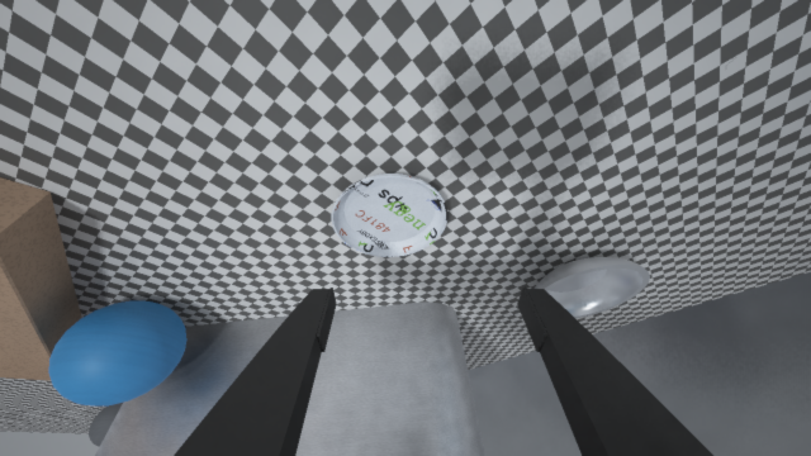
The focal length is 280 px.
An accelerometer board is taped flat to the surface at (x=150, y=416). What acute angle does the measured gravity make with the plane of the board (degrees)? roughly 0 deg
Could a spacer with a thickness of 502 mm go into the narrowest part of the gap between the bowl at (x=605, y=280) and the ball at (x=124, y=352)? no
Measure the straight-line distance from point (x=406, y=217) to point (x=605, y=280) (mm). roughly 182 mm
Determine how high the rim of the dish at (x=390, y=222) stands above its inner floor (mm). roughly 7 mm
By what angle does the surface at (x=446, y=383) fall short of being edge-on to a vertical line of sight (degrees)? roughly 0 deg
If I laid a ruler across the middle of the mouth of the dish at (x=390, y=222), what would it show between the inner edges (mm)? roughly 63 mm
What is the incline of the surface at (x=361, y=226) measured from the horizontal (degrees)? roughly 1 deg
